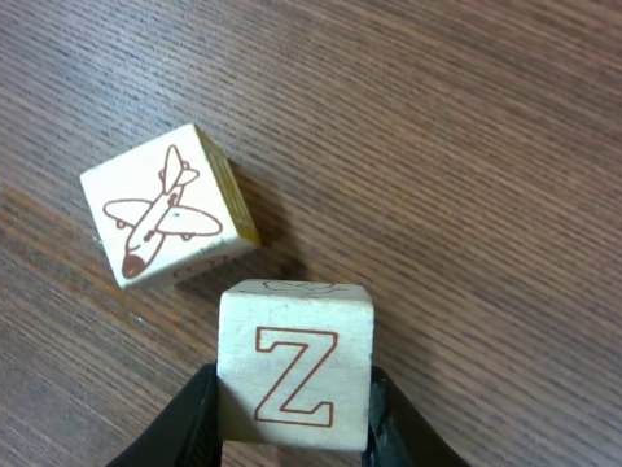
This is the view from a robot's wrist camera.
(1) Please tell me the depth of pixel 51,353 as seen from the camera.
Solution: roughly 124 mm
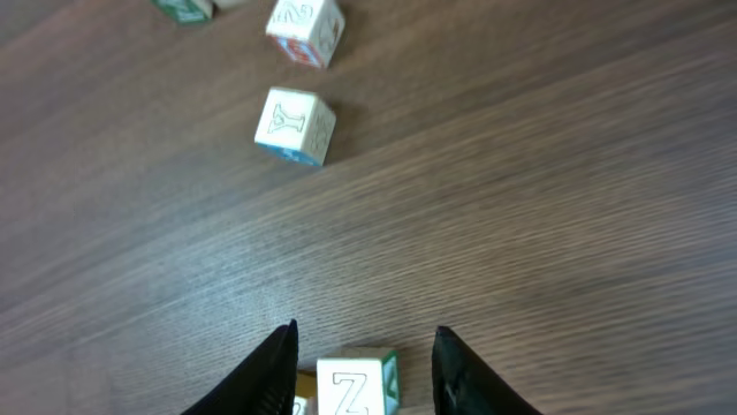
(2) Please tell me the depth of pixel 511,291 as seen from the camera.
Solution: roughly 175 mm
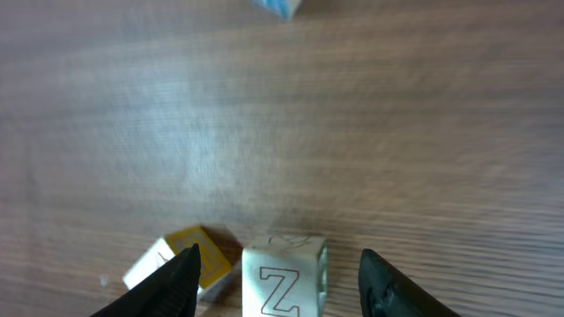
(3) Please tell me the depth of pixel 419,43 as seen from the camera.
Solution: roughly 125 mm
